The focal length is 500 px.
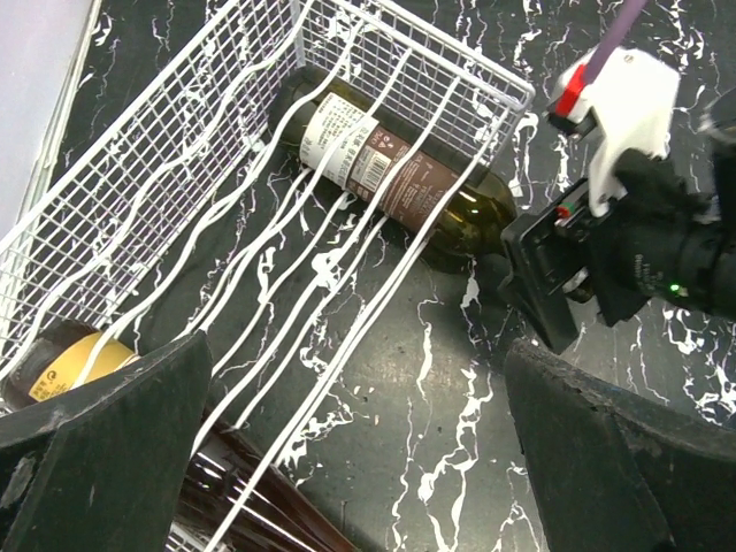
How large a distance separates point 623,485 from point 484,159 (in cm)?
41.2

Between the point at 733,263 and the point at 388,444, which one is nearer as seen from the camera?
the point at 733,263

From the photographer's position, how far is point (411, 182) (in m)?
0.376

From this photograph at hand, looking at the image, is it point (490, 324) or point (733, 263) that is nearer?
point (733, 263)

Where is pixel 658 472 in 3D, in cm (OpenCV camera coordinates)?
(4.2, 2.8, 7.2)

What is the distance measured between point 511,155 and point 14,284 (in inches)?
17.91

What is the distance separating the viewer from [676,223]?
0.846ft

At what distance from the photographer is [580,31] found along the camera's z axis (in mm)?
517

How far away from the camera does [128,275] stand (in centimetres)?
42.0

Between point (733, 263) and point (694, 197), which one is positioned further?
point (694, 197)

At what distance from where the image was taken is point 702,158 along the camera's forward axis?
481 millimetres

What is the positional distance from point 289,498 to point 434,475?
4.69 inches

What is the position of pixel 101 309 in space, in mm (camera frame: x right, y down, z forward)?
(-224, 29, 413)

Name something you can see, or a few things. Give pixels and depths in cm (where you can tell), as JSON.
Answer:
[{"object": "white wine rack", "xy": [114, 197]}, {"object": "wine bottle", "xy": [396, 183], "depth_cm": 37.9}]

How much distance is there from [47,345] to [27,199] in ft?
0.639

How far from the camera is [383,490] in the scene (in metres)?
0.384

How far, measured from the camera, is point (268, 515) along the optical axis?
32.6 cm

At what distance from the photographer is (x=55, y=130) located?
0.461 meters
